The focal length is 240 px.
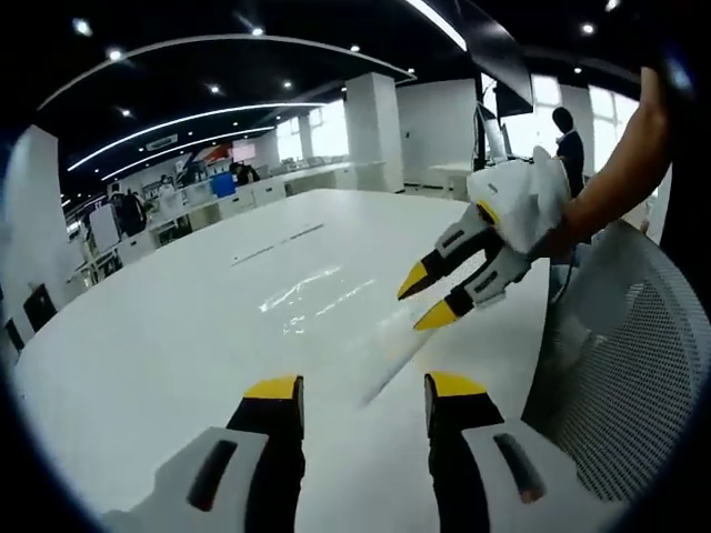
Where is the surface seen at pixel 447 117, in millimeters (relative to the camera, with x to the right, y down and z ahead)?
(1645, -2900, 3610)

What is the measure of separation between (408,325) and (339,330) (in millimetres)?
86

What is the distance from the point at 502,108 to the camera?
3.831 ft

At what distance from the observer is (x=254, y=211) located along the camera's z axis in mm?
1012

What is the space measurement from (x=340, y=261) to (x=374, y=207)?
1.389 feet

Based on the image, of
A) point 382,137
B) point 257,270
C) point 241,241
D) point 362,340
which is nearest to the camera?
point 362,340

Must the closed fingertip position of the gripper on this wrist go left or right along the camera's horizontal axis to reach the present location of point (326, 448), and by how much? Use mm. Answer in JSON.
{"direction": "left", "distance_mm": 27}

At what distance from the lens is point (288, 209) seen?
949mm

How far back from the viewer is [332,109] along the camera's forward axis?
464.0cm

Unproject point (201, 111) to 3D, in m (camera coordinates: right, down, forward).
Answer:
(-3.420, -3.355, 3.286)

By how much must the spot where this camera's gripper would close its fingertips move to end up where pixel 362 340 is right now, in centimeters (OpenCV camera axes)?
(0.4, 3.4, 14.4)

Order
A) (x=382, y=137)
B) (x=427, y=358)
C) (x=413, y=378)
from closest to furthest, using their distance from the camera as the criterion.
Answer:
(x=413, y=378), (x=427, y=358), (x=382, y=137)

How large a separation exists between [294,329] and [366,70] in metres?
4.86

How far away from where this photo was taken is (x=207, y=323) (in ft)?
1.01

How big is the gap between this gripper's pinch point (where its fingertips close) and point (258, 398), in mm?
60

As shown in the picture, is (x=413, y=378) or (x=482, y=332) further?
(x=482, y=332)

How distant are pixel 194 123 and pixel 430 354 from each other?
6448 mm

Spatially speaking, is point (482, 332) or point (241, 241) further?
point (241, 241)

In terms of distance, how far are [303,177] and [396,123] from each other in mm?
2278

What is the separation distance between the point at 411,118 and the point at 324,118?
2.18m

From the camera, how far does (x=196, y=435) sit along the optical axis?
0.476 feet

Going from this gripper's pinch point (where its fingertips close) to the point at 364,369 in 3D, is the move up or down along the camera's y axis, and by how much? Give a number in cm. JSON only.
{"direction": "down", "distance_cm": 5.5}

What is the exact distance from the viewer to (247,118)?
479.2 cm

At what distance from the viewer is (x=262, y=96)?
3.71 m

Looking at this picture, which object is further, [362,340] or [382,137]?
[382,137]

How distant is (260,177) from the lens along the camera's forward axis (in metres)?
3.53

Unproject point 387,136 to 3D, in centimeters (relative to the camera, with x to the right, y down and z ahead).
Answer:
(45.7, -235.0, 369.1)
